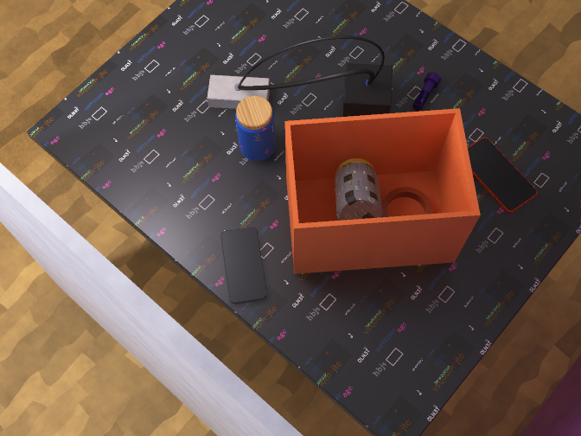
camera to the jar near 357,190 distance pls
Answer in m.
Approx. 1.32 m
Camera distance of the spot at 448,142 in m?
Approx. 1.38 m
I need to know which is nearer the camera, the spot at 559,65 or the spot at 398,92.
The spot at 398,92
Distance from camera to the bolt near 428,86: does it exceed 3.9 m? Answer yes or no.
No
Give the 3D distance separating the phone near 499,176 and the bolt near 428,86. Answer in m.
Approx. 0.23 m
